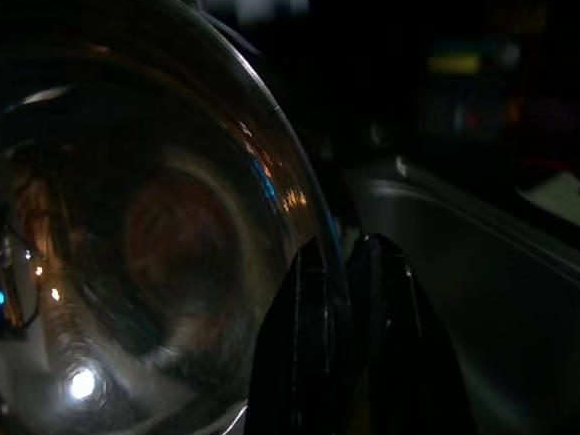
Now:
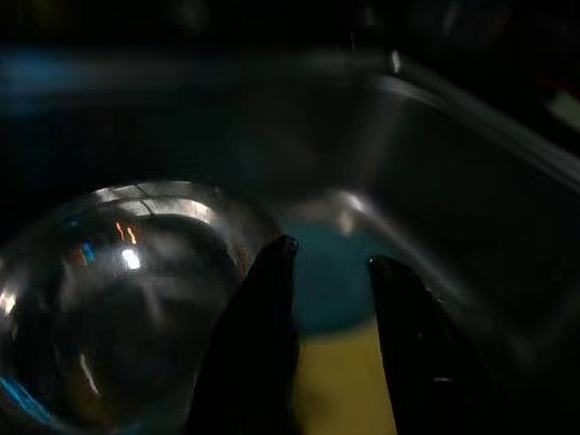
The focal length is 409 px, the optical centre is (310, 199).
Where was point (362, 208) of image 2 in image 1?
hidden
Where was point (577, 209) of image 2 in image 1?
[557, 292]
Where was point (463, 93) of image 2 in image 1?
[454, 189]
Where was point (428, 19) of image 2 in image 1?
[435, 124]
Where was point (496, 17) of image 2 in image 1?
[498, 111]
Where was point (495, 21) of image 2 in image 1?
[498, 114]
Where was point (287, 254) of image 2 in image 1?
on the gripper
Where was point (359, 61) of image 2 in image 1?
[362, 174]
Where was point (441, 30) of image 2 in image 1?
[449, 130]
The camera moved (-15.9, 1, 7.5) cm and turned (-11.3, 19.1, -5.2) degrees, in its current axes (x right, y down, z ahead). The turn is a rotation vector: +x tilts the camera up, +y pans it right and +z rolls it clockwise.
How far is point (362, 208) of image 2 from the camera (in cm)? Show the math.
Match in image 1: hidden, so can't triangulate
Depth by eye ≈ 51.4 cm
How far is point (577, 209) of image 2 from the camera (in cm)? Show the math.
Match in image 1: (557, 292)
Lens distortion: small
Corrected for the turn = (557, 292) rotated by (11.3, -19.1, 5.2) degrees = (389, 216)
Shift in x = 389 − 577 = -188 px
Pixels from centre = 389 − 310 = 79 px
Depth = (focal length × move right − pixels from centre × move ahead) ÷ shift = (409 × (-15.9) − 79 × 7.5) ÷ (-188) = (-6503.1 − 592.5) ÷ (-188) = -7095.6 ÷ (-188) = 37.7 cm
